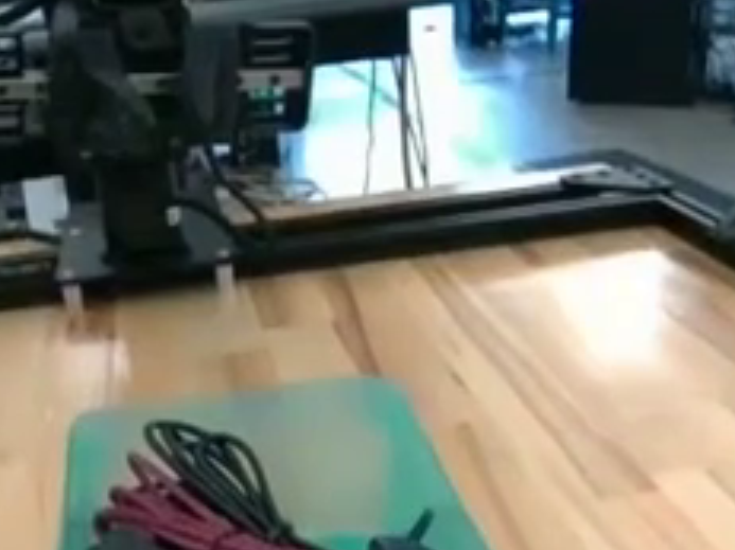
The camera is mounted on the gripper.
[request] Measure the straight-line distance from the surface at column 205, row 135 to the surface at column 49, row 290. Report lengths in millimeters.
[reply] ~277 millimeters.
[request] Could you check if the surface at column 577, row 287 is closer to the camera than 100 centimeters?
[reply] Yes.
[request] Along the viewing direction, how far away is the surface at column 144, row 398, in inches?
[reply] ~21.6 inches.
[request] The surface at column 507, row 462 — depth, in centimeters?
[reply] ~47.0 centimeters.
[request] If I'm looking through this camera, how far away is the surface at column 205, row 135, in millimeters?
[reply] ~490 millimeters.
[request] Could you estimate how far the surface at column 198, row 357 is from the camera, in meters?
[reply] ~0.602 meters.
